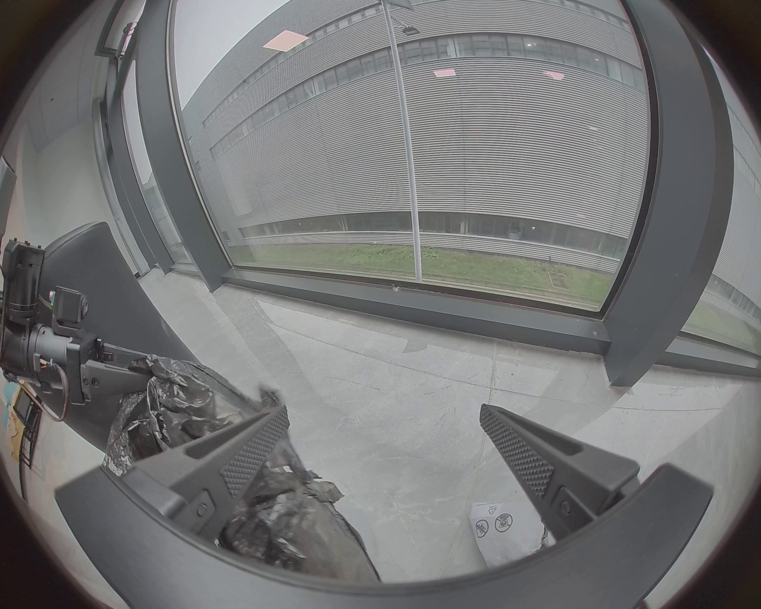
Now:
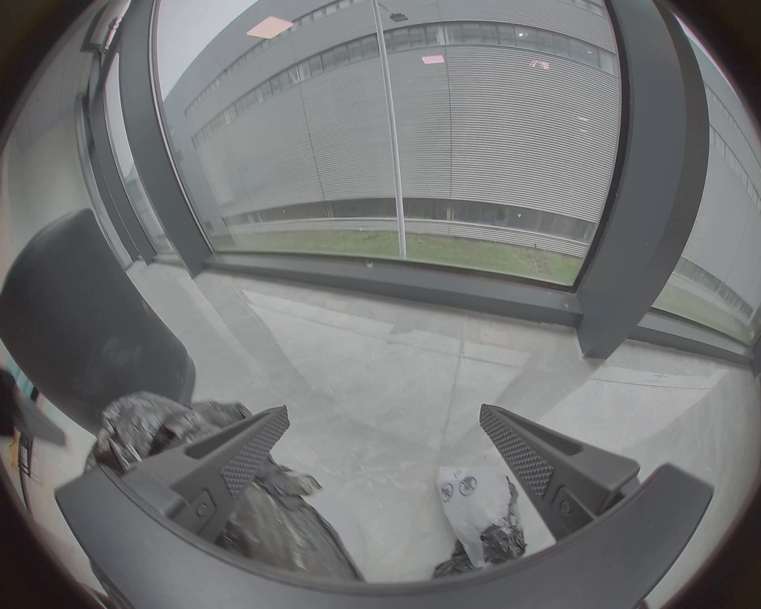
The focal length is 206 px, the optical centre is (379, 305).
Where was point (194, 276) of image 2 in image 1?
[212, 290]
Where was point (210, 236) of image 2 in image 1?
[228, 248]
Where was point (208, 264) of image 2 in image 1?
[227, 279]
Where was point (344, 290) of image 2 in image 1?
[369, 313]
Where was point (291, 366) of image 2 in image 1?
[316, 395]
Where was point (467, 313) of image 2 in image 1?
[497, 340]
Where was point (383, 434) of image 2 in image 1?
[416, 470]
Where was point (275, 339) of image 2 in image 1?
[298, 364]
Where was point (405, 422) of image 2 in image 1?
[438, 457]
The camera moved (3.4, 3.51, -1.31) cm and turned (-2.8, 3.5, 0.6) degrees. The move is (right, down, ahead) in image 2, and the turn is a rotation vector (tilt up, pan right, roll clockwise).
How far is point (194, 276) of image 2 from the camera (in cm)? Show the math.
Match in image 1: (212, 290)
Lens distortion: too large to triangulate
Depth ≈ 79.7 cm
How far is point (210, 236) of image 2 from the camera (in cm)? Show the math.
Match in image 1: (228, 248)
Lens distortion: too large to triangulate
Depth ≈ 78.6 cm
